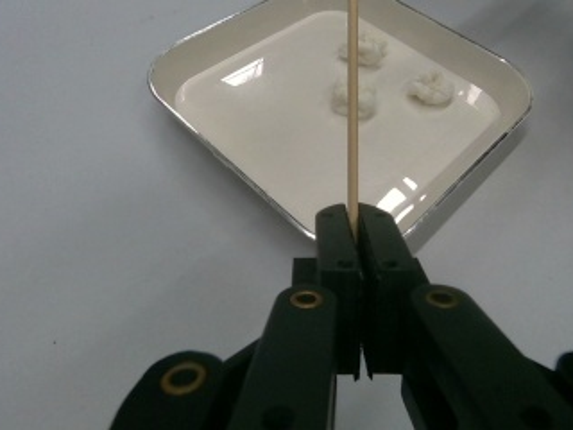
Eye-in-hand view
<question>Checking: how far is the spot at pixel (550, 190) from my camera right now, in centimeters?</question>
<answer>I'd estimate 17.6 centimeters.</answer>
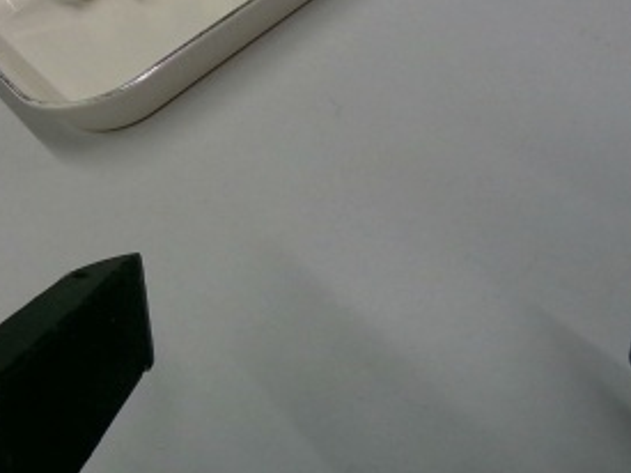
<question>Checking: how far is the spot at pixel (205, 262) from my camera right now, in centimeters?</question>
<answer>I'd estimate 14.0 centimeters.</answer>
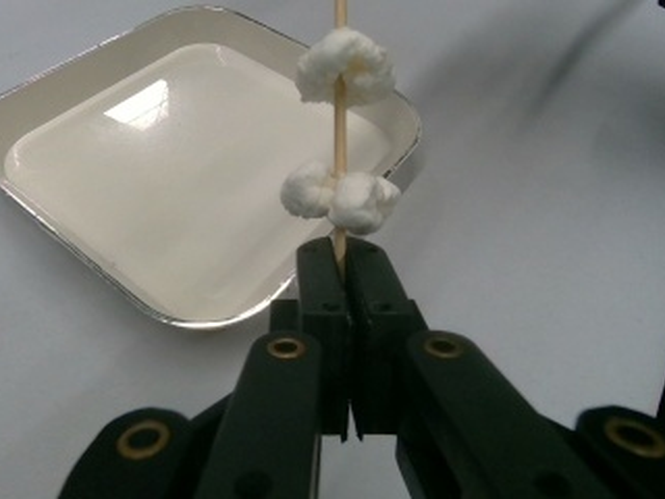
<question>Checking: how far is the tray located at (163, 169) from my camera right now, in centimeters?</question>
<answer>I'd estimate 18.8 centimeters.</answer>
